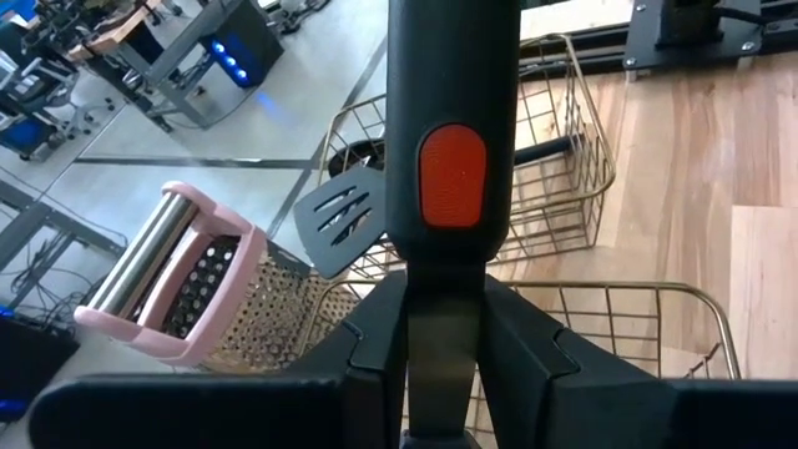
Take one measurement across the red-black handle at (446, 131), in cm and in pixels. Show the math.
Actual span ≈ 2.6 cm
Opposite edges: (386, 131), (513, 133)
Span in the image = √((513 − 386)² + (133 − 131)²) = 127 px
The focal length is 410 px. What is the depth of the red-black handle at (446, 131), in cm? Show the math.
Depth = focal length × actual span ÷ span in the image = 410 × 2.6 ÷ 127 = 8.4 cm
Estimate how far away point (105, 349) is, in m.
2.13
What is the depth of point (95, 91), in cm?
390.7
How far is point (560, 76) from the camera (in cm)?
56.7
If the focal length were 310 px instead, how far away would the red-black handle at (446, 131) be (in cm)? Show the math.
Depth = focal length × actual span ÷ span in the image = 310 × 2.6 ÷ 127 = 6.3 cm
